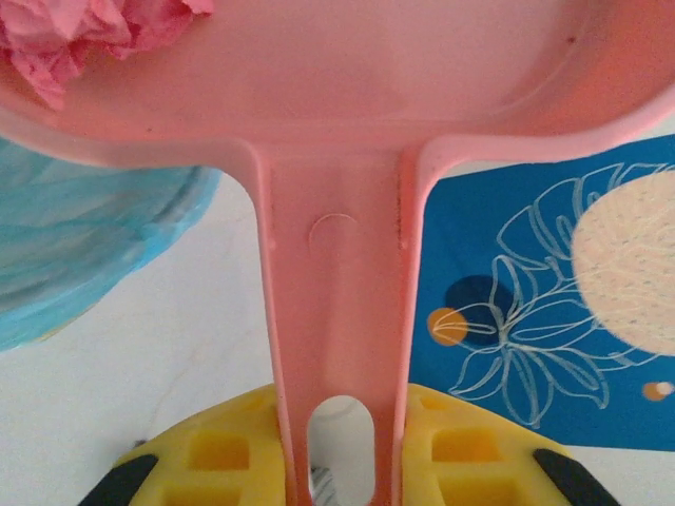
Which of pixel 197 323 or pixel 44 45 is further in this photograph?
pixel 197 323

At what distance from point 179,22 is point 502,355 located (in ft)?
2.098

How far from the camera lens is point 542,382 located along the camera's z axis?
1.987ft

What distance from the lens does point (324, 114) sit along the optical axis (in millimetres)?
92

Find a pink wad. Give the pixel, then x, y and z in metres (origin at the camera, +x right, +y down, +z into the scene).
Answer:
[58, 36], at (-0.057, -0.044, 0.083)

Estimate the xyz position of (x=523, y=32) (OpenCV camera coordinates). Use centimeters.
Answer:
(4.1, -4.9, 9.1)

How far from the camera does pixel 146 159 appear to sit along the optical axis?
0.204 feet

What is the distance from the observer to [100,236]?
5.17 inches

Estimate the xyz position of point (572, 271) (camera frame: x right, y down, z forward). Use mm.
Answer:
(323, 26, 569)

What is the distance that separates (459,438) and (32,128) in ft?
0.271

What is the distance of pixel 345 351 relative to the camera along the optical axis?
73 millimetres

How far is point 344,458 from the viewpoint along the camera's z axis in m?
0.765

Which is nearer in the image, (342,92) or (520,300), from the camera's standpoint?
(342,92)

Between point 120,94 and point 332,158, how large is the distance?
5.6 cm

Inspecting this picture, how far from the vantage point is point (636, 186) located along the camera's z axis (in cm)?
52.5

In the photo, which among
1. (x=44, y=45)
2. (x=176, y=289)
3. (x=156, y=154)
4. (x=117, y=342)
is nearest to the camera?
(x=156, y=154)

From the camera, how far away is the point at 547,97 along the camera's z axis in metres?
0.092

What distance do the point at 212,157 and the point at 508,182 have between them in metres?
0.591
